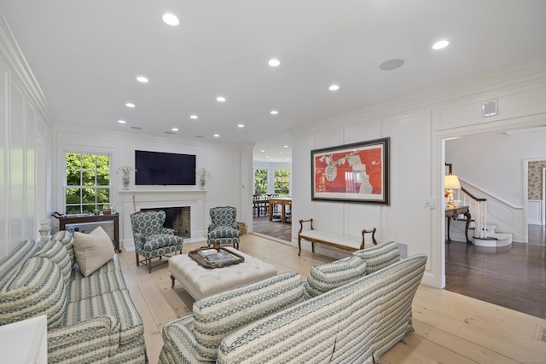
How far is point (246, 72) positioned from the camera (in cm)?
267

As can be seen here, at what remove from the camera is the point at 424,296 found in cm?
303

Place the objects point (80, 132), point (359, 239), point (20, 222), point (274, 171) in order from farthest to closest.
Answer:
point (274, 171) > point (80, 132) > point (359, 239) > point (20, 222)

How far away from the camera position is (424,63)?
2.51m

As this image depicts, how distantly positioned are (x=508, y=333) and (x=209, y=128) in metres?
5.36

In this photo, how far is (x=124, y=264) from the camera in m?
4.21

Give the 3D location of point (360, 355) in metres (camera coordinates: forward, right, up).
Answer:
(1.67, 0.61, -1.21)

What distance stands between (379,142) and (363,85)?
45.3 inches

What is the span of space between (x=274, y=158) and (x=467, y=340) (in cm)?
1075

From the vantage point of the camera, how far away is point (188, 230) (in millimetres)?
6309

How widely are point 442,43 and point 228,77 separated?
2140 millimetres

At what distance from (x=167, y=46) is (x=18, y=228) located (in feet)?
7.18

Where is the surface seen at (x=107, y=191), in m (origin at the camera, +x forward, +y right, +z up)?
(5.32, -3.70, -0.21)

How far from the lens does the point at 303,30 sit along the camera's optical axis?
1.94 metres

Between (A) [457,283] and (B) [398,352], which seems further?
(A) [457,283]

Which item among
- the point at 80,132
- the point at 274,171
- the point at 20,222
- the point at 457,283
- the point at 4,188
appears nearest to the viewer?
the point at 4,188

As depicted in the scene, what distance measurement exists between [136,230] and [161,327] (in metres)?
2.37

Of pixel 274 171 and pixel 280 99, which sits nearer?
pixel 280 99

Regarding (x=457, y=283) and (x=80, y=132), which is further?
(x=80, y=132)

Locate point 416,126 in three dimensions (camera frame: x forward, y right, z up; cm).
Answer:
(346, 208, 80)

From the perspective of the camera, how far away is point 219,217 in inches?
215

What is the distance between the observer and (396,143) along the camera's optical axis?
371cm

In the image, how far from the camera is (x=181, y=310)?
105 inches
